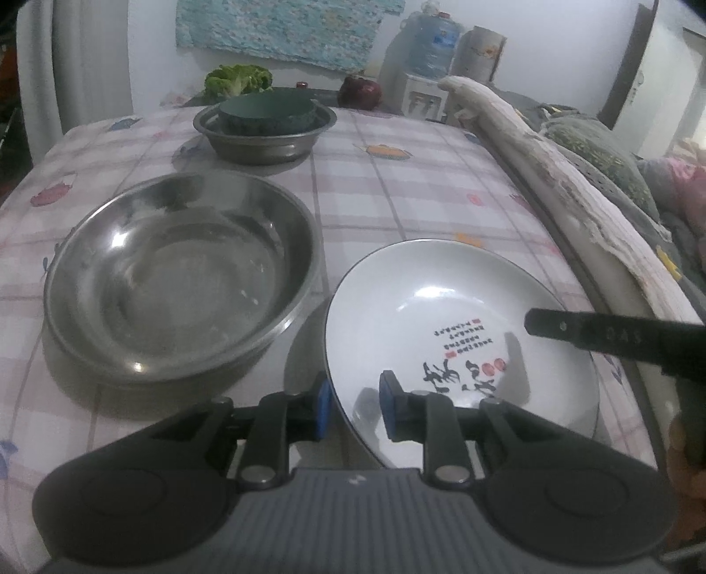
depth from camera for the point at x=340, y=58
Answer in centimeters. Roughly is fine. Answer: Roughly 164 cm.
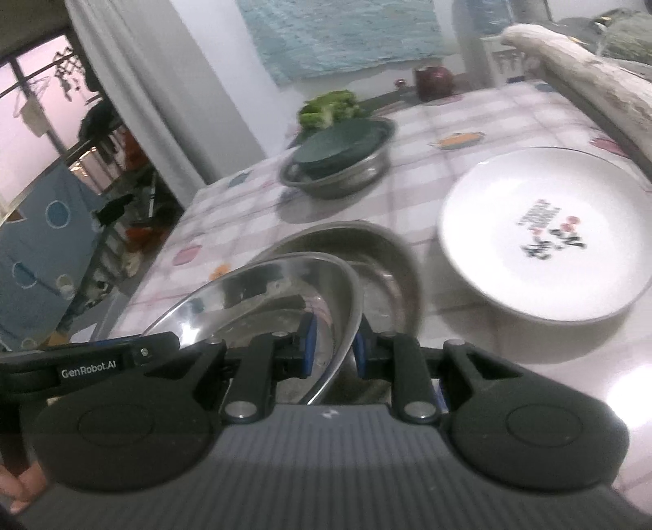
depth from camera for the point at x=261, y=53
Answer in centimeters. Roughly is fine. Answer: Roughly 189 cm.
